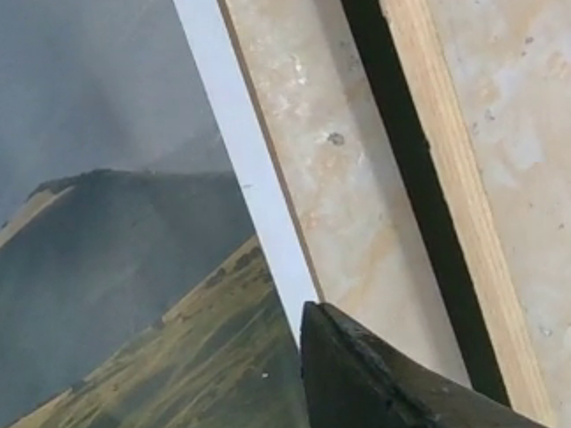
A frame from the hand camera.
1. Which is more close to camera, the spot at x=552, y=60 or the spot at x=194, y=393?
the spot at x=194, y=393
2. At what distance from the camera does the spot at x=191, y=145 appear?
0.225 metres
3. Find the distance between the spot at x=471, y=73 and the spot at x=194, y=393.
0.139 metres
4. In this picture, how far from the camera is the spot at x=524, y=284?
0.297 metres
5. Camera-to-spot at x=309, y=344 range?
0.142 metres
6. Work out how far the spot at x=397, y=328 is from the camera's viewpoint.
0.273 metres
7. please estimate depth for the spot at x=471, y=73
0.268 metres
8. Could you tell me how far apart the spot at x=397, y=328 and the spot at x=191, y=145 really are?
0.101 metres
